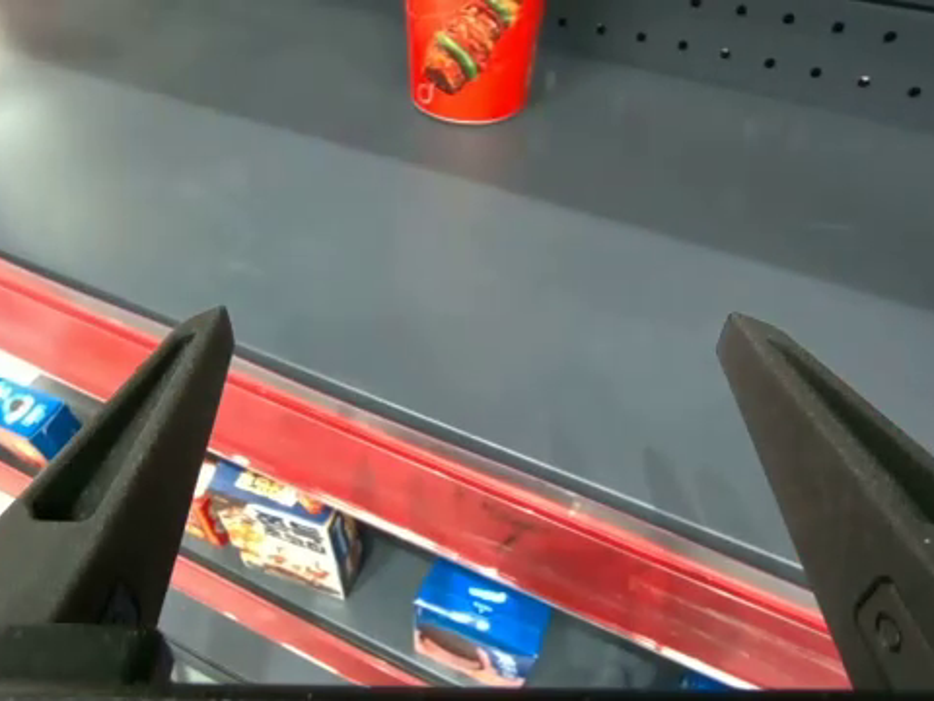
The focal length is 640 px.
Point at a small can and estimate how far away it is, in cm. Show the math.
Location: (469, 36)
Endpoints: (409, 62), (532, 62)
Apparent size = 532 − 409 = 123 px
Real size ≈ 6.4 cm
Depth = focal length × real size ÷ apparent size = 640 × 6.4 ÷ 123 = 33.3 cm
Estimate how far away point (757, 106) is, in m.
0.365
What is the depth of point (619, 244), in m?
0.285
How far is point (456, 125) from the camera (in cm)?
34.0
